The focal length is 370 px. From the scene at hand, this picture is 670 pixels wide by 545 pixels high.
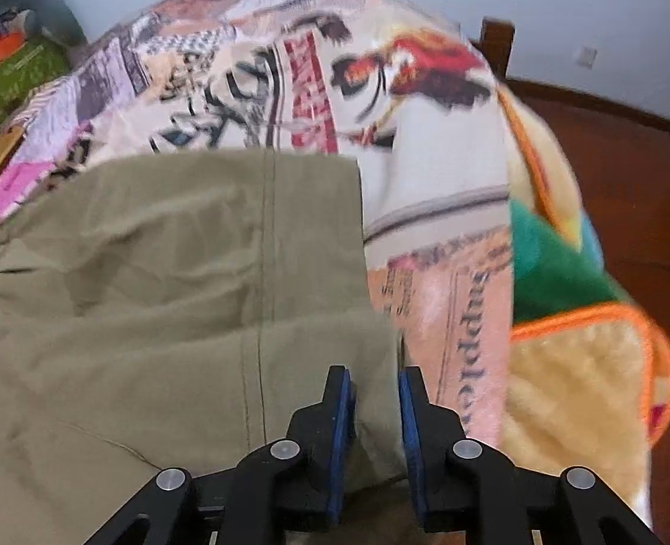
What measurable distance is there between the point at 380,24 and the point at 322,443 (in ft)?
1.347

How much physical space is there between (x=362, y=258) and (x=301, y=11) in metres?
0.402

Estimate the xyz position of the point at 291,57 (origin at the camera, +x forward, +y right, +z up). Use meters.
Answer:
(0.373, -0.055, 0.245)

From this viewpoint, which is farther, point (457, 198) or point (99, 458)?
point (457, 198)

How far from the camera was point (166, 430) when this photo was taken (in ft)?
0.493

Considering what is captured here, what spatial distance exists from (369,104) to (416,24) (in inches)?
6.18

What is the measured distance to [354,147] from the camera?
0.284 m

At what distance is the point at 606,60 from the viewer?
3.472 feet

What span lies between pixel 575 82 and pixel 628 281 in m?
0.976

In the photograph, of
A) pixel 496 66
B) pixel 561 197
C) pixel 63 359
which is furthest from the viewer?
pixel 496 66

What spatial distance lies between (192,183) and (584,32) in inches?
62.40

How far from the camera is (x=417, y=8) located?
1.347 feet

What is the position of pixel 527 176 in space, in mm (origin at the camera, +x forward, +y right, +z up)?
(230, 134, 70)

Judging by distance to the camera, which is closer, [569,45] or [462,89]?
[462,89]

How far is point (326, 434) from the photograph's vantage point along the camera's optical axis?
0.086 metres

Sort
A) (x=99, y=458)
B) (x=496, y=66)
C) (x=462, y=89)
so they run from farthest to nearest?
1. (x=496, y=66)
2. (x=462, y=89)
3. (x=99, y=458)

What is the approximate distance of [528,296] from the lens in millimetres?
189

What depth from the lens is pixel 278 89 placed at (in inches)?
14.33

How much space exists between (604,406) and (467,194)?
0.155 m

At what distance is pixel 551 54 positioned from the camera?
112.4 cm

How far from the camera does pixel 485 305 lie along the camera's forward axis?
19.1 centimetres

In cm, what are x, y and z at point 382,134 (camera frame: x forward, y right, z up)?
(27.5, 3.6, 10.9)

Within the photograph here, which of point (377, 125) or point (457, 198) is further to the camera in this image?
point (377, 125)
